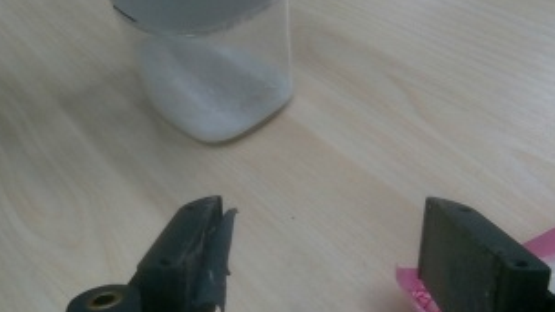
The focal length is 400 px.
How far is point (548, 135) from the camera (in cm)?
21.1
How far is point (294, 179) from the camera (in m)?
0.199
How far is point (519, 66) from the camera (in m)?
0.248
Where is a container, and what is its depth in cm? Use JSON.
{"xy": [205, 24], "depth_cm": 15.9}
